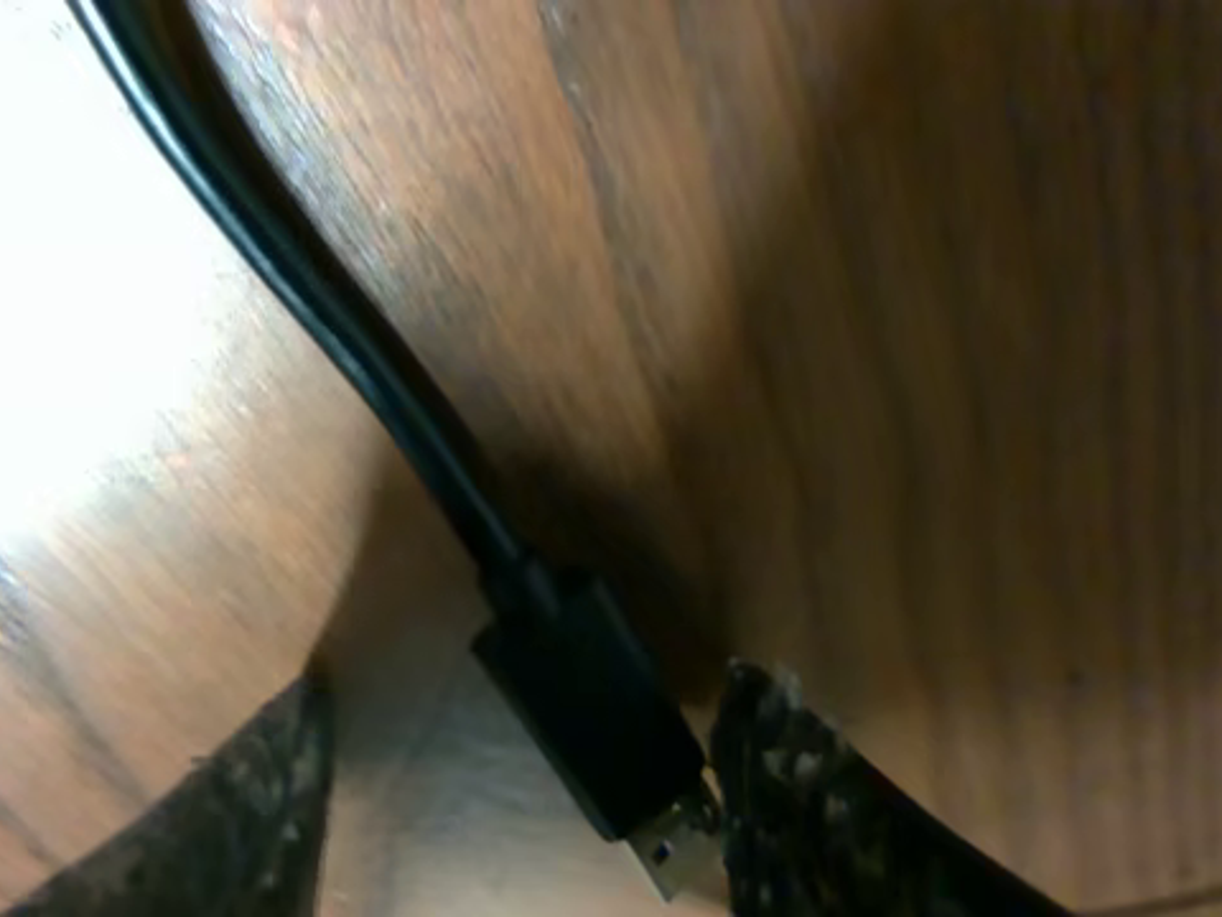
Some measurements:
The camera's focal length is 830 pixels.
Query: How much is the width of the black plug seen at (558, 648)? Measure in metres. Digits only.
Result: 0.014
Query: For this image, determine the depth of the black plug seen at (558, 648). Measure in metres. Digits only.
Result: 0.080
